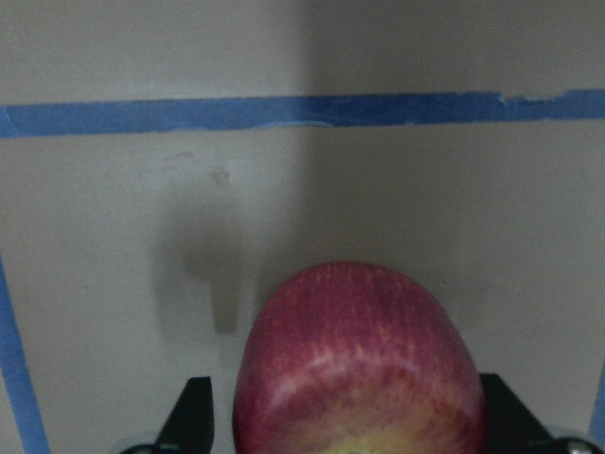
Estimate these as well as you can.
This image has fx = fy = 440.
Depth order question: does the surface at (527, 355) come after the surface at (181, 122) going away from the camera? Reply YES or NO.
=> YES
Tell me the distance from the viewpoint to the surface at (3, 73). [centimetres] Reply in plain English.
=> About 13 centimeters.
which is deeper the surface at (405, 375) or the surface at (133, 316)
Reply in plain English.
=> The surface at (133, 316), it's more distant.
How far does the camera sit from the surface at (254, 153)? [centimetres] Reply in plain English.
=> Approximately 15 centimeters.
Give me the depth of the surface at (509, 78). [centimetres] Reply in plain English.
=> It's roughly 14 centimeters from the lens.
